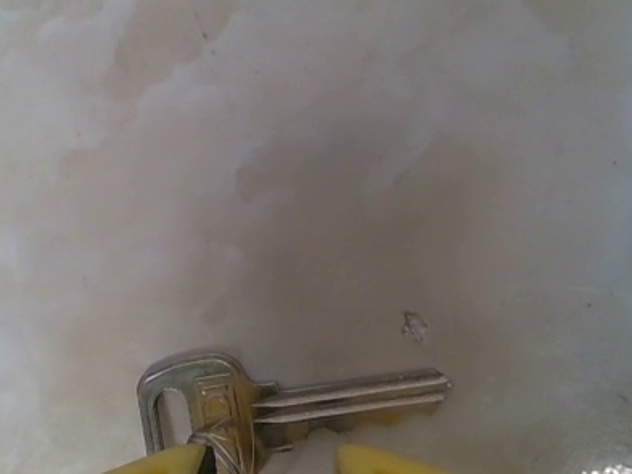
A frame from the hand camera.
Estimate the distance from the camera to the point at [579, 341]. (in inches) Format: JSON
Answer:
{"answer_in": 4.0}
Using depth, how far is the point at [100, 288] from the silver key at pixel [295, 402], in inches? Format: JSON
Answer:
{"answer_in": 1.6}
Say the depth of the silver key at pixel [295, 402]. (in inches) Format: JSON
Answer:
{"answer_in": 4.2}
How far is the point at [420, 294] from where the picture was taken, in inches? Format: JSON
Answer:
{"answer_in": 4.1}
